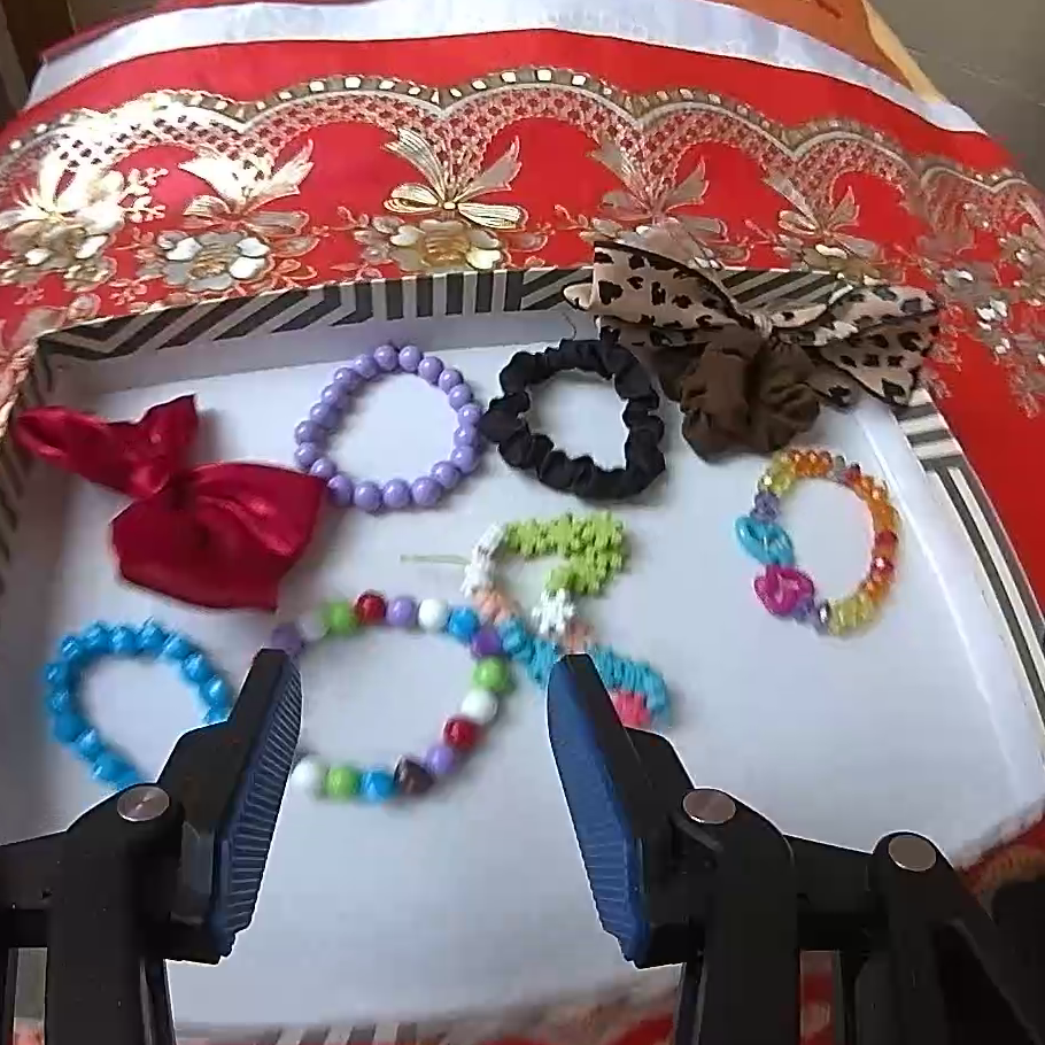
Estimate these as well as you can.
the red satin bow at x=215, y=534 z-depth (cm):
19.6
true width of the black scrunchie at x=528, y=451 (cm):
6.1
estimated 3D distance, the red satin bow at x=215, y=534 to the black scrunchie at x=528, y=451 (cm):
10.2
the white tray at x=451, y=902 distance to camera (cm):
16.4
